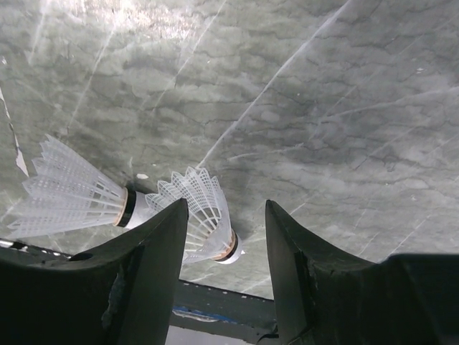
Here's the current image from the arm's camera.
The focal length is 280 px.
The remaining forward travel before the fingers are even with the white shuttlecock seen at (203,217) is 3cm.
The side of the gripper that the white shuttlecock seen at (203,217) is on is the left.
